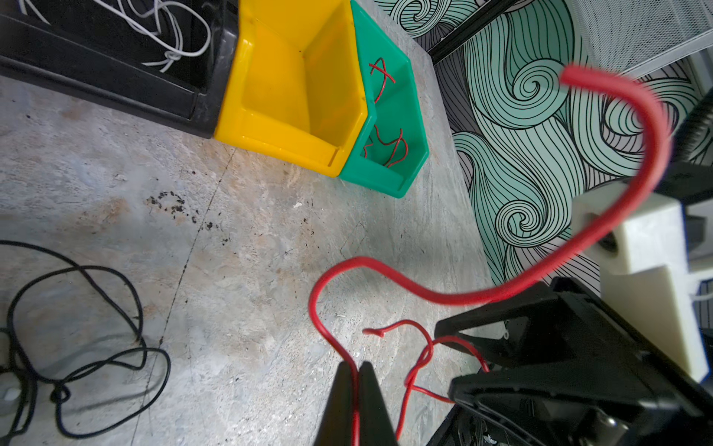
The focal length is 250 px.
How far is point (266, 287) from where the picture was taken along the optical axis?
212 millimetres

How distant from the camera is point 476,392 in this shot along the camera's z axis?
0.456 feet

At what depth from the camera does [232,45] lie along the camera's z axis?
0.157 metres

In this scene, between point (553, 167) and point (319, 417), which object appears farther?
point (553, 167)

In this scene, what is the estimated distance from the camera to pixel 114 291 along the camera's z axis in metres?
0.147

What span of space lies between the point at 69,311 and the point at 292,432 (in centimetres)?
16.5

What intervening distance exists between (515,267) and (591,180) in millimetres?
238

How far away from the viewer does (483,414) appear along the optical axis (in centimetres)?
14.3

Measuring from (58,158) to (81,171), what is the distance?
0.011 meters

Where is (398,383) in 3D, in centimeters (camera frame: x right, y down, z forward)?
(5.7, 17.1, 29.7)

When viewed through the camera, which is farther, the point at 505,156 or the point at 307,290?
the point at 505,156

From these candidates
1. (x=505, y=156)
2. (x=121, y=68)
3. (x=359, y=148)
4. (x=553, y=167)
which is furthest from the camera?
(x=505, y=156)

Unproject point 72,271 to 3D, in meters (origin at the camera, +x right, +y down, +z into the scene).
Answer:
(-0.153, 0.022, 0.137)

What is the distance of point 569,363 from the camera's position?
12.7 cm

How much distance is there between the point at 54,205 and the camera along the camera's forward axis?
5.45 inches

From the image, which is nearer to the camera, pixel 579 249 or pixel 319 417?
pixel 579 249

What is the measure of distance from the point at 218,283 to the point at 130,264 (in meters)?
0.052

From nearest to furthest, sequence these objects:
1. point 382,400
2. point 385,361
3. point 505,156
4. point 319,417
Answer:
point 382,400
point 319,417
point 385,361
point 505,156

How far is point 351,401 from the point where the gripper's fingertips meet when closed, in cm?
2.1

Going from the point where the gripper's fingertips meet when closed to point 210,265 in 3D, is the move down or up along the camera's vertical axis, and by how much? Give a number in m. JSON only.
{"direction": "up", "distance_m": 0.026}

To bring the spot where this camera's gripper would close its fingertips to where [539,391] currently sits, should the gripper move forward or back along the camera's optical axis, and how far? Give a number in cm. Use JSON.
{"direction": "forward", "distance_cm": 3.0}

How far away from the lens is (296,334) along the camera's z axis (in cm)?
22.1

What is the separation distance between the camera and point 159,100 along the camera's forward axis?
155 mm

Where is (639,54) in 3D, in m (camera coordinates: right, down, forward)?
(0.502, -0.285, 0.436)

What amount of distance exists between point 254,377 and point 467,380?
0.149 meters

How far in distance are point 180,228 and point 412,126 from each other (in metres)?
0.289

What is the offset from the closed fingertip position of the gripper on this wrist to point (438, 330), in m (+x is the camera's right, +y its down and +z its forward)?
(0.062, 0.016, 0.082)
